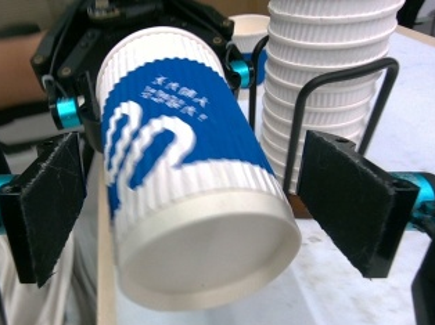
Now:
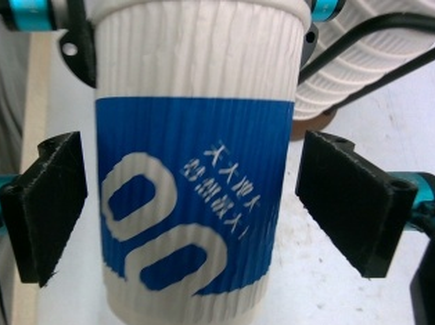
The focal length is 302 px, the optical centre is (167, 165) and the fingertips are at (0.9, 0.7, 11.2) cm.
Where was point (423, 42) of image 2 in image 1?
[362, 87]
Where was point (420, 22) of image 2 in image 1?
[338, 75]
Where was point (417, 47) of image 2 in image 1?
[363, 94]
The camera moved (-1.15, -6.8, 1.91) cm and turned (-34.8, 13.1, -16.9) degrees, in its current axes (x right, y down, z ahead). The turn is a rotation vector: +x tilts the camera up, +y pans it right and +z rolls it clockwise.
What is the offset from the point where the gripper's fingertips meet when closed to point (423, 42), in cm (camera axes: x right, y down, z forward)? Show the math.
In image 1: (362, 87)
Lens distortion: small
Without the rotation = (362, 87) rotated by (34.8, -13.1, 16.9) degrees = (367, -68)
Parallax in y = -68 - 42 = -110 px
Pixels from centre = -68 - 165 = -233 px
Depth = (focal length * move down - pixels from centre * move ahead) / parallax = (302 * (-6.8) - (-233) * 1.91) / (-110) = (-2053.6 - (-445.03)) / (-110) = -1608.57 / (-110) = 14.6 cm
Right of the camera = (x - centre x) * depth / focal length = (423 - 167) * 14.6 / 302 = 12.4 cm
Down from the camera = (y - centre y) * depth / focal length = (42 - 165) * 14.6 / 302 = -5.9 cm
Offset = (right, down, depth) - fingertips = (12.4, -5.9, 14.6) - (0.9, 0.7, 11.2) = (11.5, -6.6, 3.4) cm
Would the fingertips close on that exact spot? no
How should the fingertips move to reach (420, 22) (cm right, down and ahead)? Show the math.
In image 1: (338, 75)
Lens distortion: small
Without the rotation = (338, 75) rotated by (34.8, -13.1, 16.9) degrees = (355, -99)
Parallax in y = -99 - 22 = -121 px
Pixels from centre = -99 - 165 = -264 px
Depth = (focal length * move down - pixels from centre * move ahead) / parallax = (302 * (-6.8) - (-264) * 1.91) / (-121) = (-2053.6 - (-504.24)) / (-121) = -1549.36 / (-121) = 12.8 cm
Right of the camera = (x - centre x) * depth / focal length = (420 - 167) * 12.8 / 302 = 10.7 cm
Down from the camera = (y - centre y) * depth / focal length = (22 - 165) * 12.8 / 302 = -6.1 cm
Offset = (right, down, depth) - fingertips = (10.7, -6.1, 12.8) - (0.9, 0.7, 11.2) = (9.8, -6.8, 1.6) cm
Would the fingertips close on that exact spot? no
